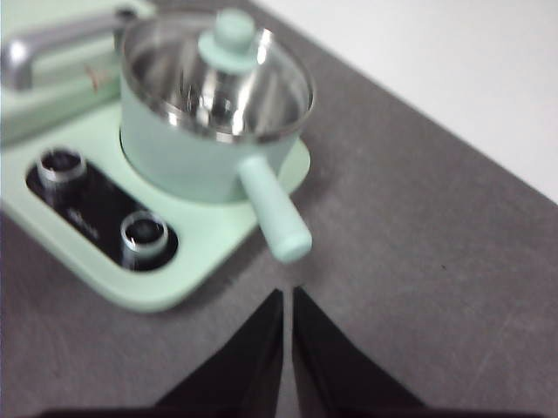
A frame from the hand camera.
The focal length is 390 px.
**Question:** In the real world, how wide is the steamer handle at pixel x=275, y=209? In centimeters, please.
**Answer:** approximately 2.8 centimeters

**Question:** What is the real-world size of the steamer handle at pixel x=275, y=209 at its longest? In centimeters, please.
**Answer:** approximately 8.8 centimeters

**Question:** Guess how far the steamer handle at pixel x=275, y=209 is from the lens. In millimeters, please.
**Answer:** approximately 288 millimeters

